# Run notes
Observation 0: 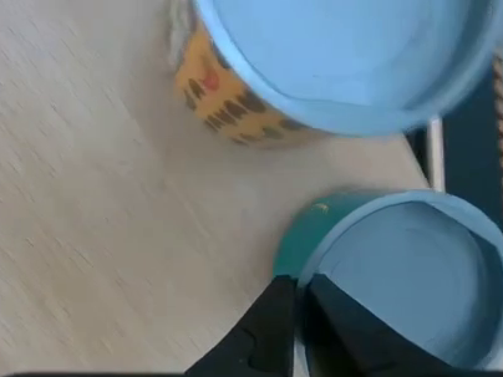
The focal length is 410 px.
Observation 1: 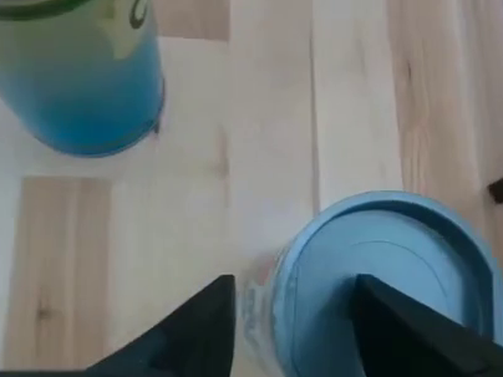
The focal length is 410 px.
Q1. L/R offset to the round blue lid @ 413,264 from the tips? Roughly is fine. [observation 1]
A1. Something like 0.03 m right.

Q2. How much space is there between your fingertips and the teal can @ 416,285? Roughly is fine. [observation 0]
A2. approx 0.03 m

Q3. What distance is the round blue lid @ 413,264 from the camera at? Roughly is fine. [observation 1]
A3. 0.11 m or so.

